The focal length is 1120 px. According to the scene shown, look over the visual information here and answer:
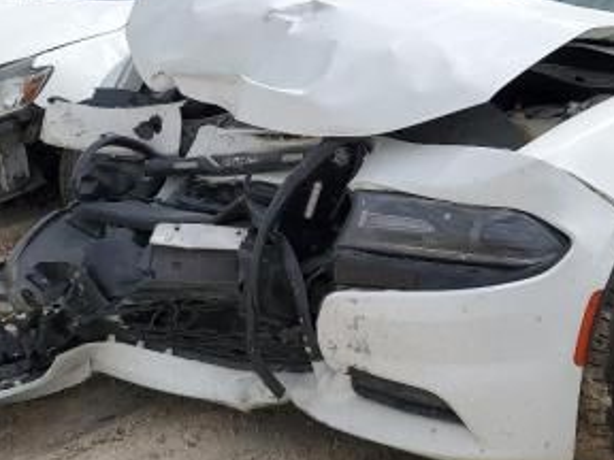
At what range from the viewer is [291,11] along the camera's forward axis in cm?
329

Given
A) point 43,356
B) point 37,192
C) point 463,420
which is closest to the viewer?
point 463,420

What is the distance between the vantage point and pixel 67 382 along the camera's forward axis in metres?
3.54

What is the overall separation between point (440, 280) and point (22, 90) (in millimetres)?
3038

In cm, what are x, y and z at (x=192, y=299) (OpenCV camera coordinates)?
(-32, 20, 320)

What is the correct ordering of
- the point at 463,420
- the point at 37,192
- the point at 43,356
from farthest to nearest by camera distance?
the point at 37,192 > the point at 43,356 > the point at 463,420

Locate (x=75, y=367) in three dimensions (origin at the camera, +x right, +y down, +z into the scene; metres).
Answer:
(-0.72, 0.43, 3.51)

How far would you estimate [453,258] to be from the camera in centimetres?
277

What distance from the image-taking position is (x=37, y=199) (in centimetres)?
607

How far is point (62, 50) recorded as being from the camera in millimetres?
5435

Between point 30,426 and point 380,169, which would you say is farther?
point 30,426

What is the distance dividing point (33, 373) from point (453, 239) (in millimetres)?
1459

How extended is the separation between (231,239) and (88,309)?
55cm

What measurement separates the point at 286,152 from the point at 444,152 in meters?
0.57

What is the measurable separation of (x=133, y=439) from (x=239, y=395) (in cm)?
51

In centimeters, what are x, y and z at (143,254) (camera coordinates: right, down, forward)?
(-48, 7, 335)

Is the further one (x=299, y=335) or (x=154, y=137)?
(x=154, y=137)

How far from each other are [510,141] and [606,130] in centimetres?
27

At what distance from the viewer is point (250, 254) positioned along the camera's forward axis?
3.06m

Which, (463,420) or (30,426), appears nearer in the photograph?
(463,420)

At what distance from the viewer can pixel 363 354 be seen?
2.87 metres

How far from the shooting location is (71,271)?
3476mm

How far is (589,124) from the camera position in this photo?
2953mm
